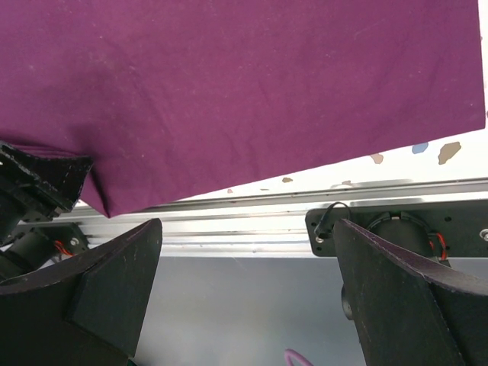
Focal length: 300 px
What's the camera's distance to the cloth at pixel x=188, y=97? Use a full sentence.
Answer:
Relative to the camera, the cloth sits at a depth of 33.1 cm.
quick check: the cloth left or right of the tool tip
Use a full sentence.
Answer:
In this image, the cloth sits on the gripper's left.
